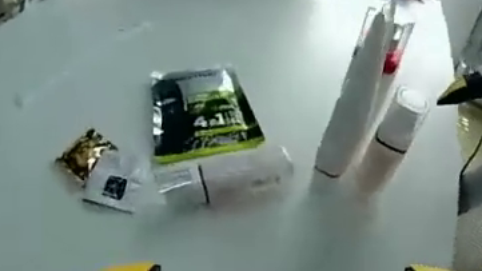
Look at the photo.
**Question:** Leave the rightmost of the two items and take the other. Which one gets taken, the small gold packet @ (79, 159) or the slim white bottle @ (346, 130)?
**Answer:** the small gold packet

**Question:** Facing the camera, which way do I nudge the small gold packet @ (79, 159) so it gets nearer the slim white bottle @ (346, 130), my left or right?
**Answer:** left

